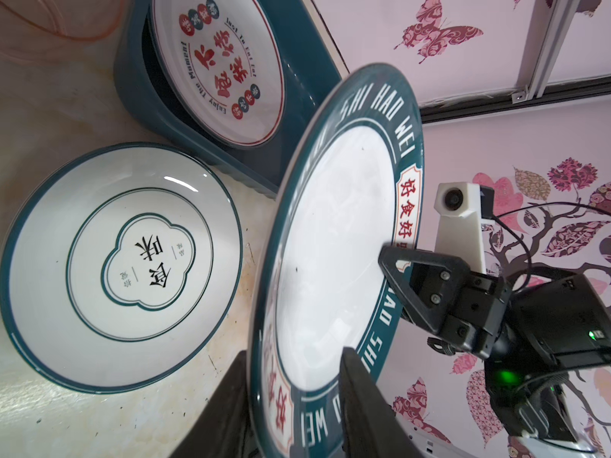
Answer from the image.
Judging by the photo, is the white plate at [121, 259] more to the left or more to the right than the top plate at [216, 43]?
Left.

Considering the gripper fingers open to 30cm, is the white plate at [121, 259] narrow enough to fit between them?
Yes.

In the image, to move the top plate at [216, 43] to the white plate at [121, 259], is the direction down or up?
Down.

